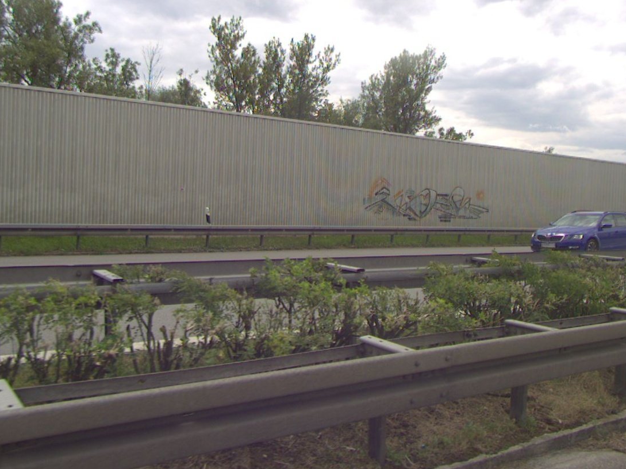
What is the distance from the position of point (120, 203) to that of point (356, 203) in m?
9.86

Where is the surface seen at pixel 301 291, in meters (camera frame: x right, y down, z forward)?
(-0.09, 0.38, 3.96)

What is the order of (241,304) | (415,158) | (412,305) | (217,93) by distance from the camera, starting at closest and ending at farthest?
(241,304) < (412,305) < (415,158) < (217,93)

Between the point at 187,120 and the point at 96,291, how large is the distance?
52.6 feet

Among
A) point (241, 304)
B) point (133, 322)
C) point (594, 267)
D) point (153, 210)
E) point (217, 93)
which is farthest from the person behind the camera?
point (217, 93)

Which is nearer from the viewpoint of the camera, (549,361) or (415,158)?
(549,361)

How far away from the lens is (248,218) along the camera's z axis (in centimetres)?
2025

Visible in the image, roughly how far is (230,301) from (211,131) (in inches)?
631

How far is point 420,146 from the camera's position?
83.2ft

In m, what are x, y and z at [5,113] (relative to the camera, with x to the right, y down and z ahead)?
(-8.66, -3.25, 15.10)

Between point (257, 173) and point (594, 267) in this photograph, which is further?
point (257, 173)

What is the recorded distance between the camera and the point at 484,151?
92.4 feet

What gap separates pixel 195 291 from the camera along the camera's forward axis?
140 inches

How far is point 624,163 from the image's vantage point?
36.5 m

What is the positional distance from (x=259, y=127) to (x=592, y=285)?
15980mm

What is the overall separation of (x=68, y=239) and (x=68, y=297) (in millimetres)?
13561

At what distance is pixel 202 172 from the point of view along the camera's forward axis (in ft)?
62.2

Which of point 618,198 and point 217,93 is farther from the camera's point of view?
point 217,93

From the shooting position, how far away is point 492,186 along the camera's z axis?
28736mm

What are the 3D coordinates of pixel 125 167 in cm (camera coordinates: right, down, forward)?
(-591, -204, 1732)

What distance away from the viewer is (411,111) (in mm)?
53966

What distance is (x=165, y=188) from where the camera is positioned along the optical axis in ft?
59.8

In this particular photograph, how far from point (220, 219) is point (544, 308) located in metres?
15.3
